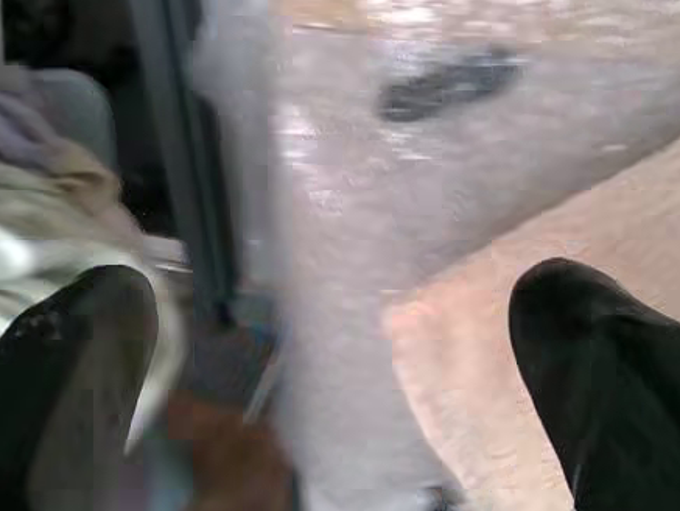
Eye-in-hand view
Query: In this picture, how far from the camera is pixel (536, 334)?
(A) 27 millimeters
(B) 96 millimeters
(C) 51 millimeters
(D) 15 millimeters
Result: (B) 96 millimeters
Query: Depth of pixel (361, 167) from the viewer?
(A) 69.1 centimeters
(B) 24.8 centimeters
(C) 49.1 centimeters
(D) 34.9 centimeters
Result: (B) 24.8 centimeters
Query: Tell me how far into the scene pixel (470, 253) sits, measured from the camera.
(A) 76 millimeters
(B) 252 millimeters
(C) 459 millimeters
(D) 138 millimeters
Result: (B) 252 millimeters
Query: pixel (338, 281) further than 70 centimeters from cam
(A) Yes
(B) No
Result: (B) No
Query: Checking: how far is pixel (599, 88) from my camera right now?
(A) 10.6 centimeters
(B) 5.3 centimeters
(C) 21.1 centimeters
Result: (C) 21.1 centimeters
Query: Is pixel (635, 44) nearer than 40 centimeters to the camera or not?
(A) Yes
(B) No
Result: (A) Yes
